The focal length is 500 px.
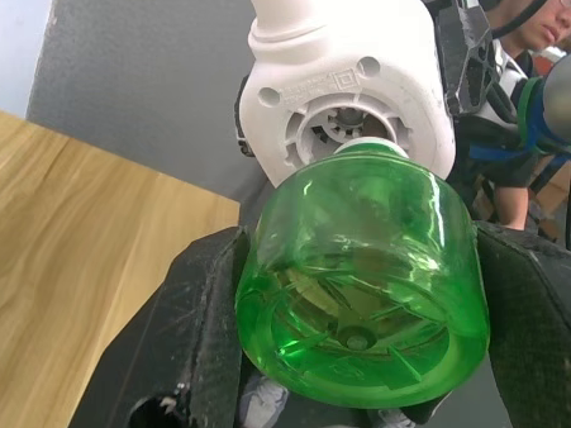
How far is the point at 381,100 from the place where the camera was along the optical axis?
0.374 ft

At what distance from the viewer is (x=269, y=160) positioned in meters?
0.13

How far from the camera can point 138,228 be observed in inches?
18.91

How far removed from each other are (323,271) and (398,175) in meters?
0.02

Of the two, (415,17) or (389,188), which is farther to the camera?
(415,17)

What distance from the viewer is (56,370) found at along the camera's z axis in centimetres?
34.9

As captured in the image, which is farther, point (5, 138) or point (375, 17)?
point (5, 138)

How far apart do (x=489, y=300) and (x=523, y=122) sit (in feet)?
0.91

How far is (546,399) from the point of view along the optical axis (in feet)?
0.22

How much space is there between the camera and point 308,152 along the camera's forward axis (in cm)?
12.8

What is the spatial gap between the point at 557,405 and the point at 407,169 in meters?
0.04

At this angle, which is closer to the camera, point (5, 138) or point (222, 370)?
point (222, 370)

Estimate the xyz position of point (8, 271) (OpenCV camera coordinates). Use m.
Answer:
(-0.205, 0.043, 0.386)

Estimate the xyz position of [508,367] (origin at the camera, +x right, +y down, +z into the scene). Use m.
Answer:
(0.035, 0.025, 0.079)

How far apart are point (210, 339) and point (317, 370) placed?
3.2cm

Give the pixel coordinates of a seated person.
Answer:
(569,4)

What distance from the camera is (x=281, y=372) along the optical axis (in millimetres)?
94

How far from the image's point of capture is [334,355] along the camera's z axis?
0.09 m
